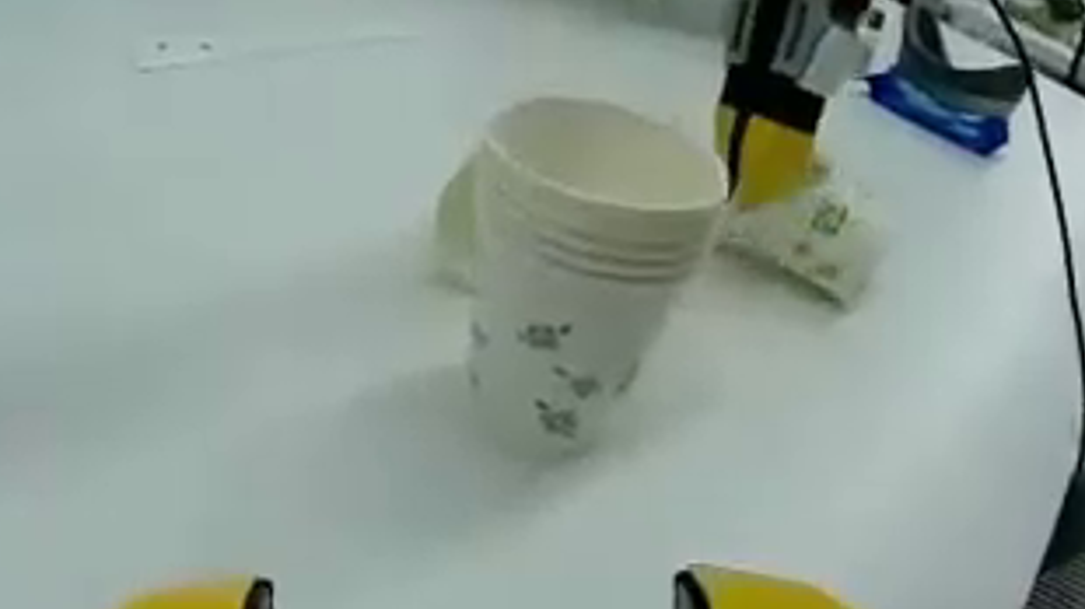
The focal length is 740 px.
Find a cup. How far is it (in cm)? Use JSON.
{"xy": [600, 204], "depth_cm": 18.6}
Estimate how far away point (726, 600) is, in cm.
9.1
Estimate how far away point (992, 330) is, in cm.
36.3
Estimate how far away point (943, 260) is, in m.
0.430
